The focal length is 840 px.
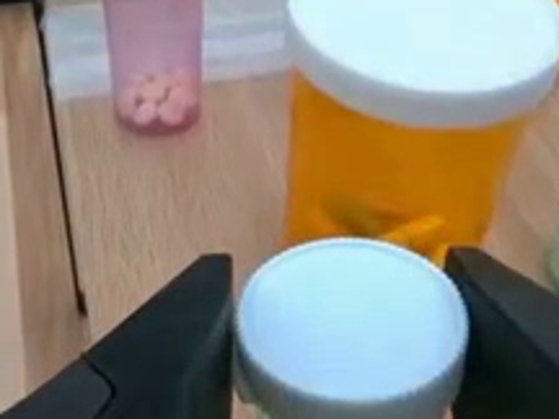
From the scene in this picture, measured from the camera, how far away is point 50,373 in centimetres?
32.8

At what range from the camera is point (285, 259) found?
0.10 m

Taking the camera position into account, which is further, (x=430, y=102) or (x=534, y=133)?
(x=534, y=133)

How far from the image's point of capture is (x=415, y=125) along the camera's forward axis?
0.13 m

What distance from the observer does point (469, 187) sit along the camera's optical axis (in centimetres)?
13.9

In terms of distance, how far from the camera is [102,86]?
22.0 centimetres

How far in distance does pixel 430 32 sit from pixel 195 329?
71mm

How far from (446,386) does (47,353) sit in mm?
270

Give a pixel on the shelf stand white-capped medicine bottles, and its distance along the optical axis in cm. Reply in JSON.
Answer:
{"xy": [425, 104], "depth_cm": 12.4}

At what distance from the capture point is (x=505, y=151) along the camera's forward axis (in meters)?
0.14

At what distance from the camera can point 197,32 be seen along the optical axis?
196 millimetres

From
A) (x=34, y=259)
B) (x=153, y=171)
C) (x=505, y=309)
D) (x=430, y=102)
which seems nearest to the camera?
(x=505, y=309)

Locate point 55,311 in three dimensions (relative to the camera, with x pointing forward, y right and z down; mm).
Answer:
(349, -93, 42)

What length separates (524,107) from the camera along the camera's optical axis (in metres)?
0.13

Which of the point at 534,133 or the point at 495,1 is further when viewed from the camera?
the point at 534,133

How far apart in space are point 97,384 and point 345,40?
76 millimetres

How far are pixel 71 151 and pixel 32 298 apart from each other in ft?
0.55

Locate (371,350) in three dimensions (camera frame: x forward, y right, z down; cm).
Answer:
(9.2, 1.0, 1.5)
